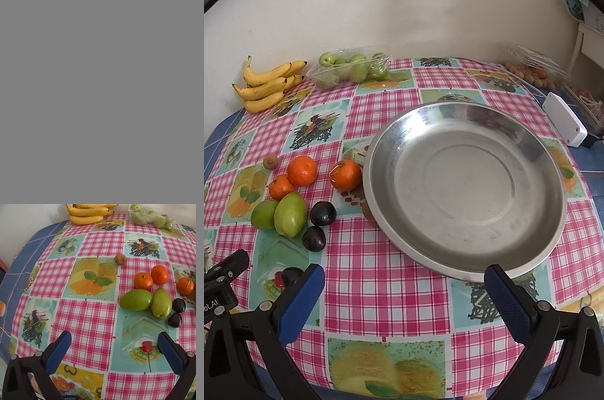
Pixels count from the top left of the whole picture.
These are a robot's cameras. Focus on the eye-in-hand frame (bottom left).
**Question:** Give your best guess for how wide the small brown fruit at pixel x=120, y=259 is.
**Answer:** 2.7 cm

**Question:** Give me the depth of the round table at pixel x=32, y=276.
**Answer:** 24.6 cm

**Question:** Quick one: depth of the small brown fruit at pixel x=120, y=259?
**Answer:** 20.8 cm

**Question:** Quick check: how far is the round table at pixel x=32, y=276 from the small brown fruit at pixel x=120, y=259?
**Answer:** 27.2 cm

